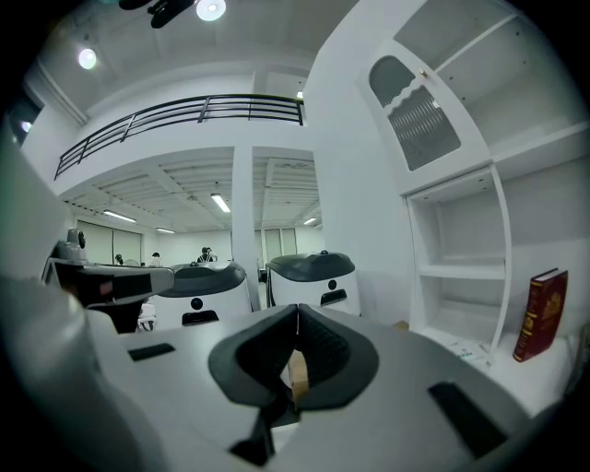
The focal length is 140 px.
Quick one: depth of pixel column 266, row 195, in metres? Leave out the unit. 3.404
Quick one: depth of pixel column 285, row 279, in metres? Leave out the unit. 0.727
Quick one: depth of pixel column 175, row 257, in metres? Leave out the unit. 4.710
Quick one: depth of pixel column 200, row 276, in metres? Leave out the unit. 0.559
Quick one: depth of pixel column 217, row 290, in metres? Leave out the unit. 0.579
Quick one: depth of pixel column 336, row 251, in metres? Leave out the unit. 1.383
